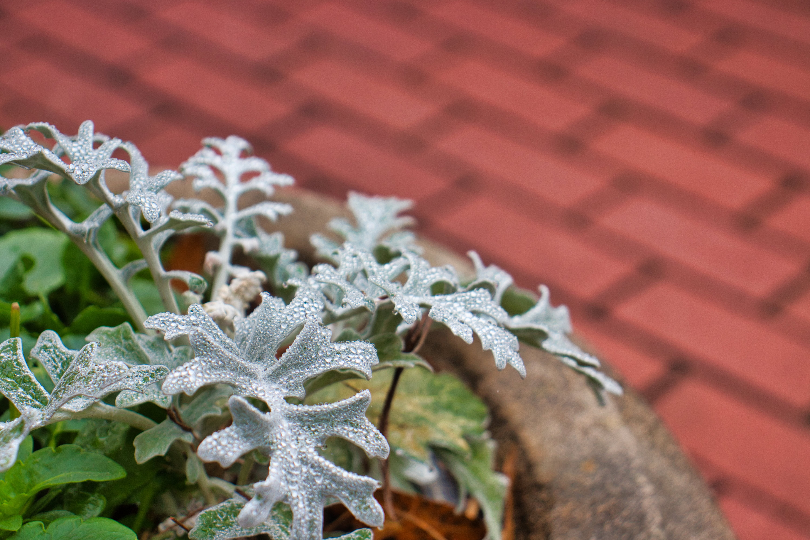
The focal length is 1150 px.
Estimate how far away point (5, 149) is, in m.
0.389
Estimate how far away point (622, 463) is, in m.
0.494
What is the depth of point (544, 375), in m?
0.536
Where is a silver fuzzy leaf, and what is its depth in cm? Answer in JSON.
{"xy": [260, 349], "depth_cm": 37.9}
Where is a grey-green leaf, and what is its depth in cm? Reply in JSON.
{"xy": [159, 440], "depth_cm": 38.9}
